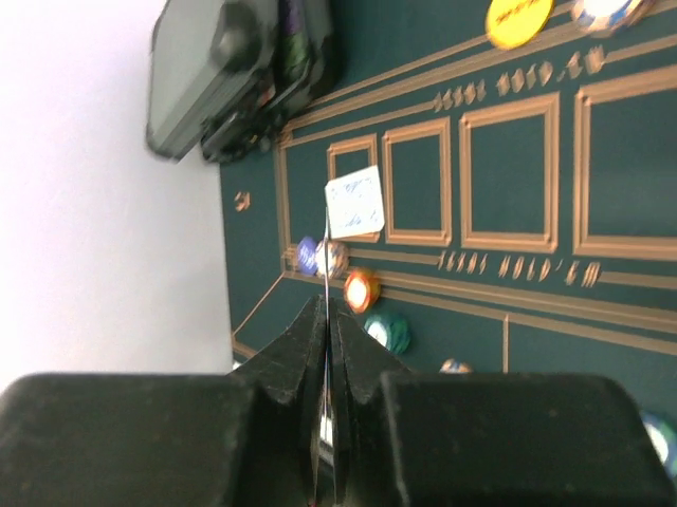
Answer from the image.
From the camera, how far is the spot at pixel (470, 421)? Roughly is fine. 0.03 meters
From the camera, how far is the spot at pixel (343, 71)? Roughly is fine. 0.46 meters
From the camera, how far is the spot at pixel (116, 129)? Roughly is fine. 0.68 meters
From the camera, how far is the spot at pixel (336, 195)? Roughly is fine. 0.49 meters
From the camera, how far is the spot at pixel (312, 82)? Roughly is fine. 0.45 meters
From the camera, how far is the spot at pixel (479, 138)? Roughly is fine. 0.33 meters
